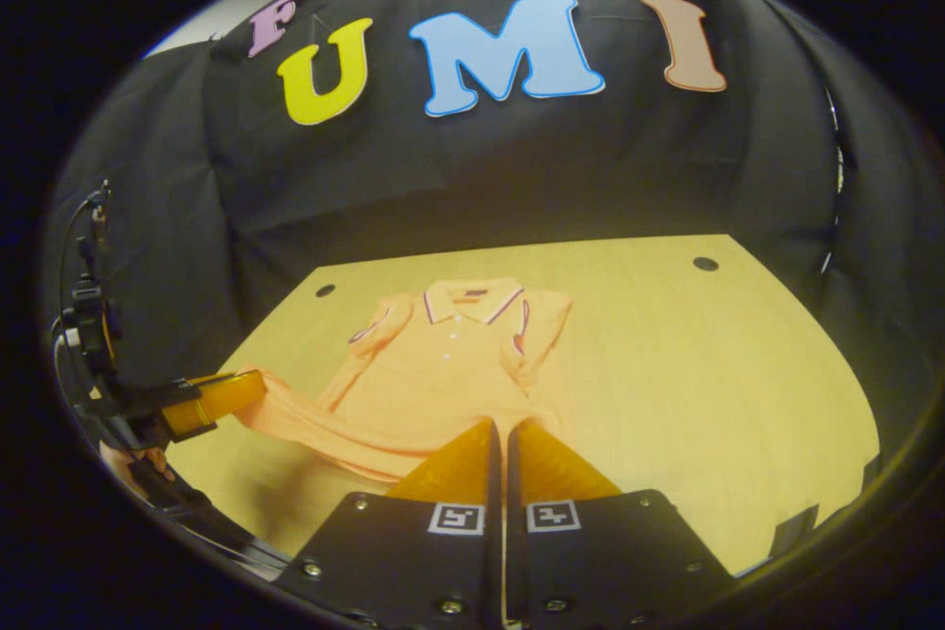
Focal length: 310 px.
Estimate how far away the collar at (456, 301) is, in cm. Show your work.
Actual size: about 15.4 cm
Opposite edges: (424, 303), (514, 300)
Apparent size = sqrt((514 - 424)^2 + (303 - 300)^2) = 90 px
Depth = focal length * actual size / apparent size = 310 * 15.4 / 90 = 53.0 cm
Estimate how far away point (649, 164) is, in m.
0.512
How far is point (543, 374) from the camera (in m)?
0.353
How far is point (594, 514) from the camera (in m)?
0.060
